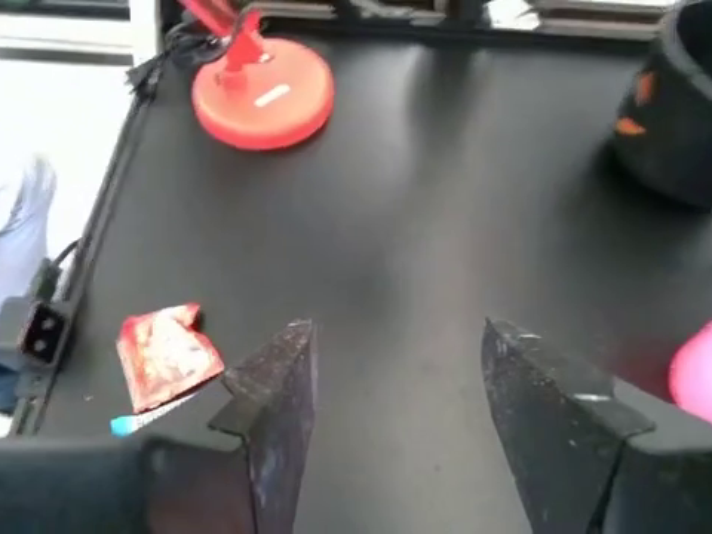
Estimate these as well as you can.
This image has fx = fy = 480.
[request] Which one is more in the foreground, the red sweet at 169,356 or the point at 650,134? Answer in a sentence.
[reply] Between the red sweet at 169,356 and the point at 650,134, the lens is nearest to the red sweet at 169,356.
[request] In this photo, does the point at 263,193 lie less than 40 in from the point the shot was taken from?
[reply] yes
[request] What's the range from the camera to the point at 365,120? Give it in inches. Answer in a sentence.
[reply] Seen from the camera, the point at 365,120 lies at a depth of 20.7 in.
[request] What's the as-the-crow-flies distance from the red sweet at 169,356 to the point at 645,147? Give it in inches. Answer in a sentence.
[reply] Measured point to point, the red sweet at 169,356 and the point at 645,147 are 18.2 in apart.
[request] Check whether the distance from the camera to the point at 645,147 exceeds 8 in.
[reply] yes
[request] How far from the point at 263,193 is the point at 365,120? Give it in inches. Answer in a sentence.
[reply] The direct distance between the point at 365,120 and the point at 263,193 works out to 5.6 in.
